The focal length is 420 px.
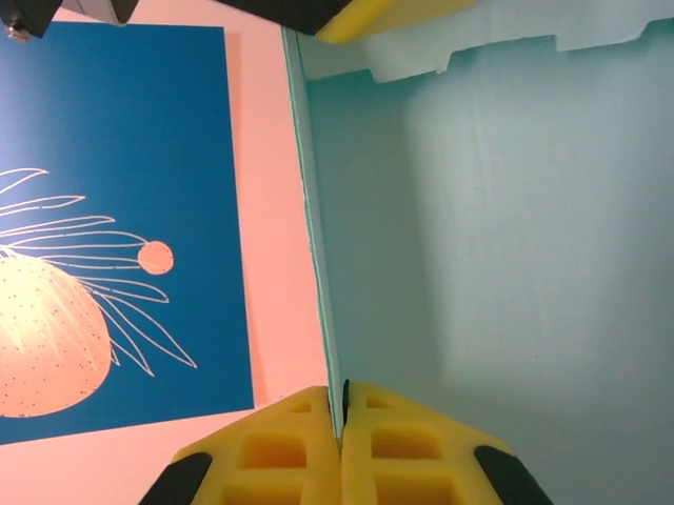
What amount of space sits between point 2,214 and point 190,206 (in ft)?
0.58

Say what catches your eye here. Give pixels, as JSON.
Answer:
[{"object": "matte pale-blue paper box", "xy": [506, 264]}]

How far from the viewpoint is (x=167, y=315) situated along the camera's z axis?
451mm

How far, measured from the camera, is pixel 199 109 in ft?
1.37

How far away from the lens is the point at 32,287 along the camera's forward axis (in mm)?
418

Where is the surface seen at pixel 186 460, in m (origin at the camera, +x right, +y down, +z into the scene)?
(-0.022, 0.031, 0.061)

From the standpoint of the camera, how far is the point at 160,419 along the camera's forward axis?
0.47m

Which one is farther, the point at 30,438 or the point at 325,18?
the point at 30,438

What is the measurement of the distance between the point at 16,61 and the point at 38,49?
2.2 cm

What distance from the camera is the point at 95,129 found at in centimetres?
40.2

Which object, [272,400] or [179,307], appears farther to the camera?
[272,400]

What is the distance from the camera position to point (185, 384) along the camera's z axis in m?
0.47

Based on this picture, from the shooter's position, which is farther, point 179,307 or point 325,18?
point 179,307

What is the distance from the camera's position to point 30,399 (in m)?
0.44

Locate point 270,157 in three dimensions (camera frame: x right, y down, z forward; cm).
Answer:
(-7.2, -10.1, 44.2)

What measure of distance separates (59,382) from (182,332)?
138 mm

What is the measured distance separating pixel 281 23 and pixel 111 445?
20.88 inches

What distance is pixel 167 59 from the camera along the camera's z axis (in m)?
0.40
